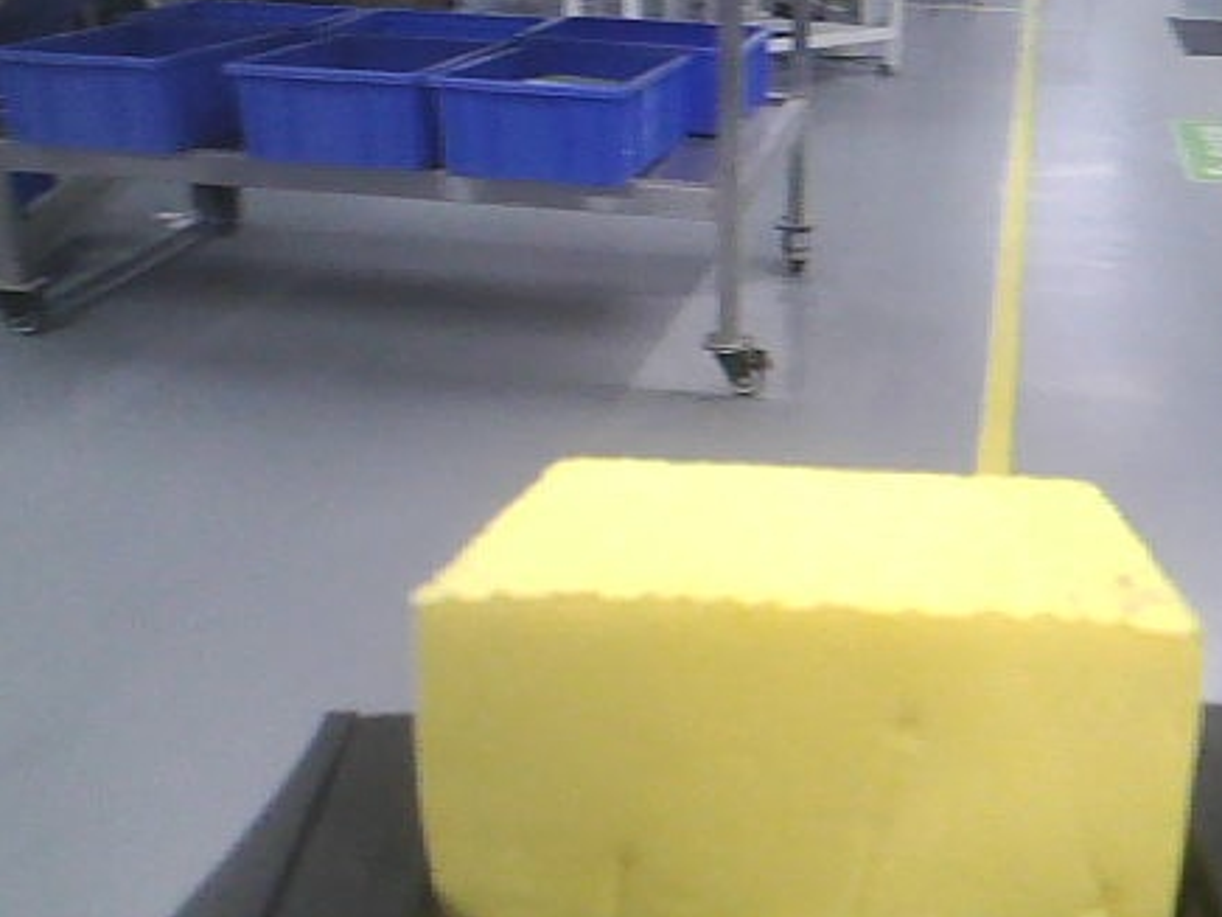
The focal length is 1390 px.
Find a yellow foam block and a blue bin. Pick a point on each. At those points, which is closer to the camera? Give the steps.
Yellow foam block: pixel (808, 758), depth ≈ 8.5 cm
Blue bin: pixel (575, 113), depth ≈ 227.1 cm
Comparison: 8.5 < 227.1
Closer to the camera: yellow foam block
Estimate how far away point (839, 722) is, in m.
0.085
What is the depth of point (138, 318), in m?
2.753
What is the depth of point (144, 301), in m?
2.828
